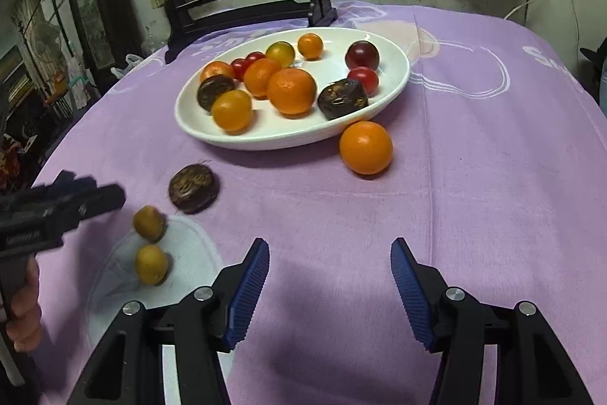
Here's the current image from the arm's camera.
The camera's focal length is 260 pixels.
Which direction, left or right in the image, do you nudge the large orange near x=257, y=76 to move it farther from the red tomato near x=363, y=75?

left

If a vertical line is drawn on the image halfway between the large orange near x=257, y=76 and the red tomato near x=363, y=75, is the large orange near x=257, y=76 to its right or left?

left

